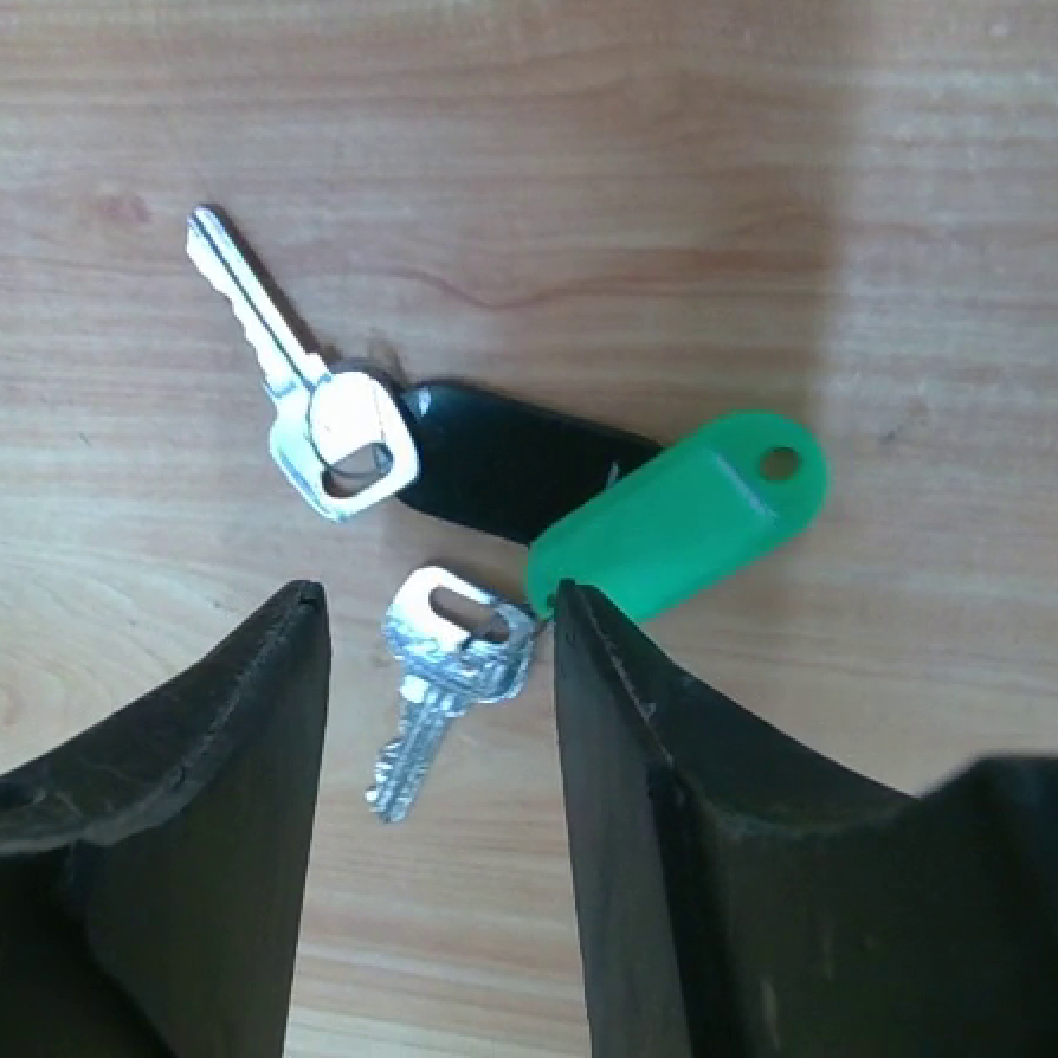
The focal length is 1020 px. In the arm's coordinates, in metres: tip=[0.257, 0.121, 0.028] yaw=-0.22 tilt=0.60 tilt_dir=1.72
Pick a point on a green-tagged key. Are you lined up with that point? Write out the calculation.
Green-tagged key: pixel (727, 491)
Going straight down, the gripper lands at: (431, 563)
Gap right in the image ≈ 0.044 m
Gap up in the image ≈ 0.018 m
Image right, in the arm's axes = (cos(yaw), sin(yaw)) = (cos(-0.22), sin(-0.22)) = (0.976, -0.218)
Image up, in the arm's axes = (-sin(yaw), cos(yaw)) = (0.218, 0.976)
Move = gap right * image right + gap up * image up = 0.044 * (0.976, -0.218) + 0.018 * (0.218, 0.976) = (0.047, 0.008) m
New position = tip + move = (0.257, 0.121) + (0.047, 0.008) = (0.304, 0.129) m
Distance to move = sqrt(0.047^2 + 0.008^2) = 0.048 m
Lined up (within 0.02 m)? 0.048 >= 0.02, so no
